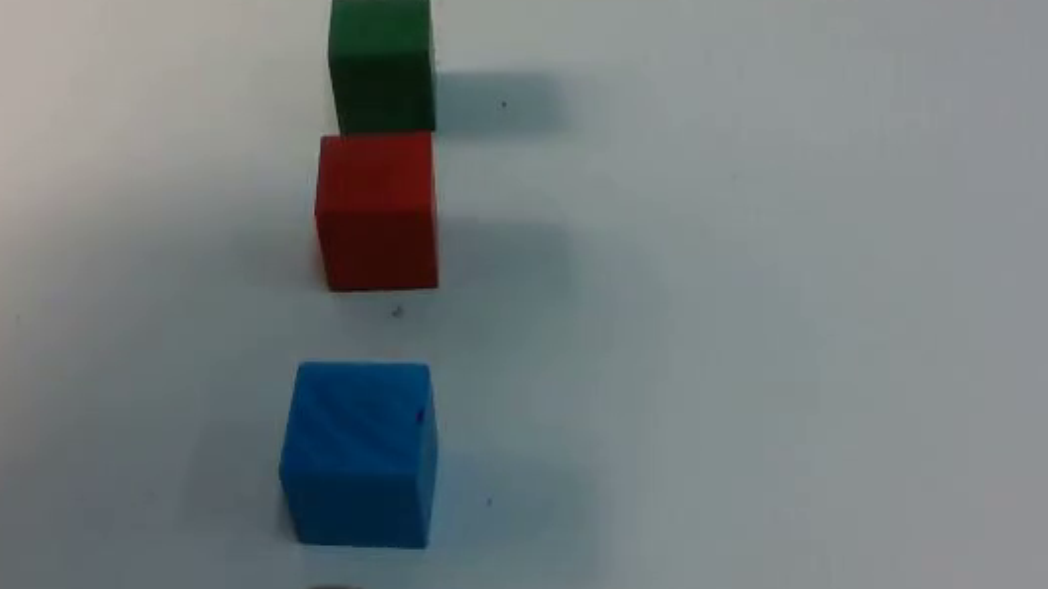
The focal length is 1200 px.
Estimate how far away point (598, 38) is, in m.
0.65
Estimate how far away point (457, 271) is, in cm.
54.2
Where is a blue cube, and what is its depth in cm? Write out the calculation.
Position in the image: (360, 441)
Edge pixels: (356, 544), (359, 364)
Size in the image = sqrt((359 - 356)^2 + (544 - 364)^2) = 180 px
Real size: about 6.7 cm
Depth = focal length * real size / size in the image = 1200 * 6.7 / 180 = 44.7 cm
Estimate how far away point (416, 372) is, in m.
0.44
